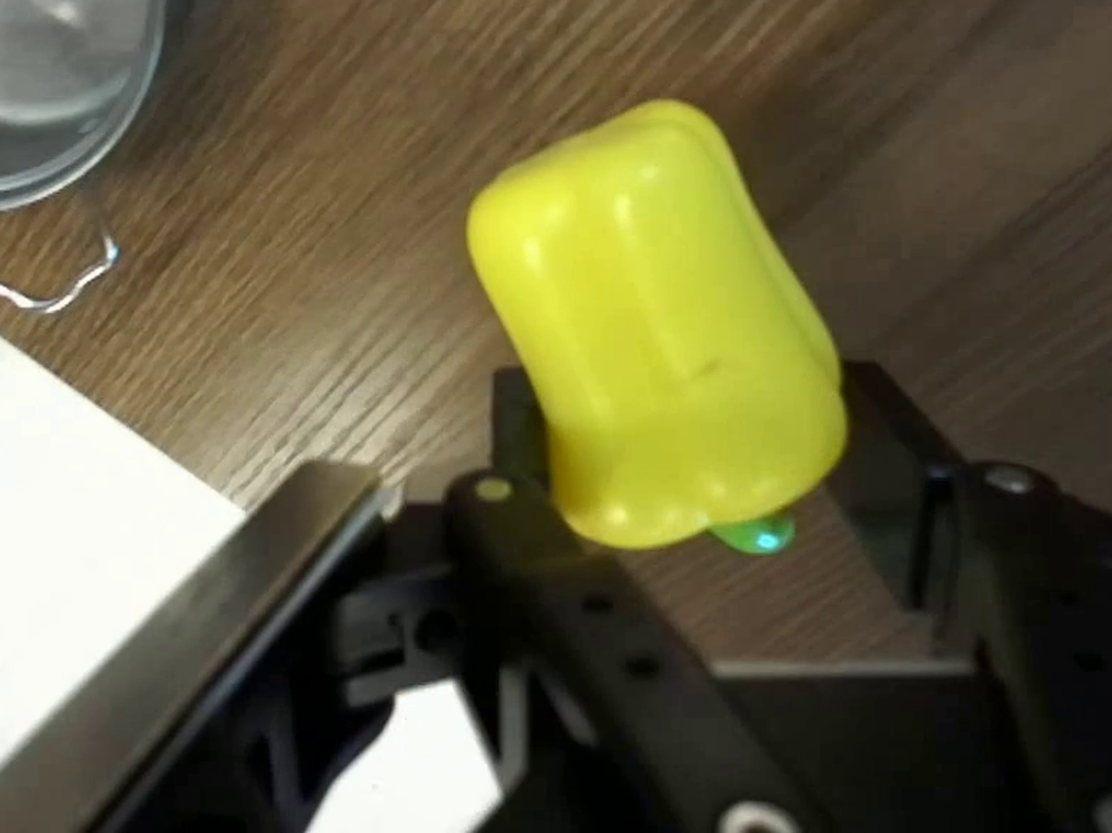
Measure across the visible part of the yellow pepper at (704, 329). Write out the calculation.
Real span: about 4.6 cm
Opposite edges: (531, 387), (808, 295)
Span in pixels = sqrt((808 - 531)^2 + (387 - 295)^2) = 292 px
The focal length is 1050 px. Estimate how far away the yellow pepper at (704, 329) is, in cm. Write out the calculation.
Distance from the camera = focal length * real span / span in pixels = 1050 * 4.6 / 292 = 16.5 cm
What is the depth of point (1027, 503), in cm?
12.1
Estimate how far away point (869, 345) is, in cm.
23.4
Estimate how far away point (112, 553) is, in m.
1.295
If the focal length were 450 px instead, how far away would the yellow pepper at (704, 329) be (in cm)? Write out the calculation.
Distance from the camera = focal length * real span / span in pixels = 450 * 4.6 / 292 = 7.1 cm
